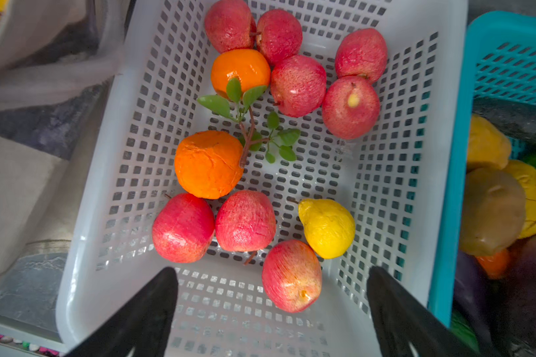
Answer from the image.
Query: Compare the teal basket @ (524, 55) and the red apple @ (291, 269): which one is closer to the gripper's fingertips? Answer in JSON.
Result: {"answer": "red apple"}
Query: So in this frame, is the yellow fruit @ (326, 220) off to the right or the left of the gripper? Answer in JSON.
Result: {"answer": "right"}
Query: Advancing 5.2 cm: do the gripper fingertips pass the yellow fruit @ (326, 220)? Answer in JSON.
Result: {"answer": false}
